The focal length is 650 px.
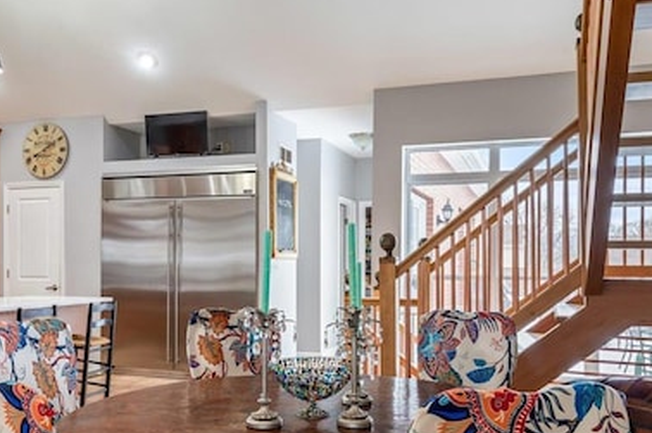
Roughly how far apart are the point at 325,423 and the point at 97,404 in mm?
737

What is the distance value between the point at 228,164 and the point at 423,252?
3.12m

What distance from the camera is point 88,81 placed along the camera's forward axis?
20.7 feet

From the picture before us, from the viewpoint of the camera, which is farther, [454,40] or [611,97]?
[454,40]

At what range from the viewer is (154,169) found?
6.64m

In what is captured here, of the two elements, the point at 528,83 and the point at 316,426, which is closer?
the point at 316,426

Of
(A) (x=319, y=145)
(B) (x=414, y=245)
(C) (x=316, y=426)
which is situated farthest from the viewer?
(A) (x=319, y=145)

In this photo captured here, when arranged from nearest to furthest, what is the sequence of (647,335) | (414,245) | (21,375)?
(21,375) → (647,335) → (414,245)

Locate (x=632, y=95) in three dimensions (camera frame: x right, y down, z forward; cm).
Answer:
(109, -42, 240)

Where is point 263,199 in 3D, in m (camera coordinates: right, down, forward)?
(-0.62, -0.16, 6.35)

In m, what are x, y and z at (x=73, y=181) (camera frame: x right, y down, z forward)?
(-2.72, -0.37, 6.87)

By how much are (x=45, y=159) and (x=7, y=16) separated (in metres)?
1.73

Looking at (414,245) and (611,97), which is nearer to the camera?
(611,97)

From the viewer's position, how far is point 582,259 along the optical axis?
2.87 meters

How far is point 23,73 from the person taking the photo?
628 cm

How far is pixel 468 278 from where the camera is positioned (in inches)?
148

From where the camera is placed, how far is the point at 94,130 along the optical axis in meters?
6.84

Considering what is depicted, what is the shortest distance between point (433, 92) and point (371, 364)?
102 inches

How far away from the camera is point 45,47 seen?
5.94m

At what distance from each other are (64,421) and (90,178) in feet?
17.9

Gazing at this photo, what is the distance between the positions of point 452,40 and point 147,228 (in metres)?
3.47

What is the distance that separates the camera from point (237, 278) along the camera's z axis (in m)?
6.34

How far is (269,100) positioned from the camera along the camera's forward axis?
251 inches
